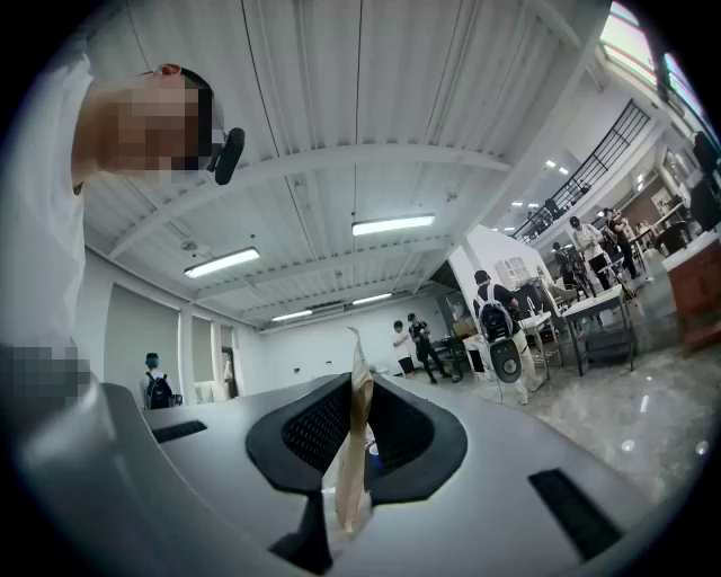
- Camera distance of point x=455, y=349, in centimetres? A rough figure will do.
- 323 centimetres
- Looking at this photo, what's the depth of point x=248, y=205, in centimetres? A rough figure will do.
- 158 centimetres
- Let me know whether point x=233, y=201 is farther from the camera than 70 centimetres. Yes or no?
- yes
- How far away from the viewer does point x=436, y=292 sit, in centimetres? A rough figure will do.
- 532 centimetres
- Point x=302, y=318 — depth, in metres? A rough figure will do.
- 4.78 metres
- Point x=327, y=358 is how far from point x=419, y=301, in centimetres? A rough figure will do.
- 324 centimetres
